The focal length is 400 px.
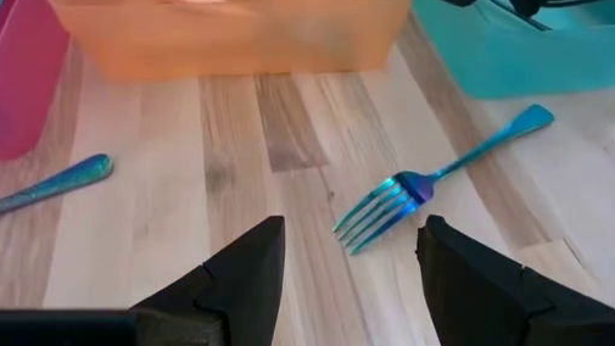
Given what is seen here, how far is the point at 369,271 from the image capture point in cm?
22.6

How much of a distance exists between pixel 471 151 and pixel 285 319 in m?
0.172

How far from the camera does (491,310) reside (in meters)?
0.068

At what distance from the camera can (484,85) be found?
1.002ft

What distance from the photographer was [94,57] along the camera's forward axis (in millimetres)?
290

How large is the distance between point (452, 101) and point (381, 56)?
6.8 centimetres

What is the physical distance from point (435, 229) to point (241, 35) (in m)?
0.242

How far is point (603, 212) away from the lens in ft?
0.835

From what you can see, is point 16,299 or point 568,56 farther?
point 568,56

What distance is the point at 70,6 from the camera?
25.4cm

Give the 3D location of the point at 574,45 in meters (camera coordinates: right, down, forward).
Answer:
(0.197, -0.094, 0.283)

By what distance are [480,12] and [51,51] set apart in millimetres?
318

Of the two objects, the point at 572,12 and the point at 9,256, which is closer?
the point at 9,256

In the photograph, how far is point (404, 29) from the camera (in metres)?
0.369

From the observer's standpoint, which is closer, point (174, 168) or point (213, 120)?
point (174, 168)

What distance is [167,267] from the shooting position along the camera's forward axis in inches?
8.78

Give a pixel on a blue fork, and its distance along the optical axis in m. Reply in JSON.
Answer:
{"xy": [415, 184], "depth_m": 0.239}

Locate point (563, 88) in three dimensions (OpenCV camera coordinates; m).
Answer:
(0.212, -0.070, 0.320)
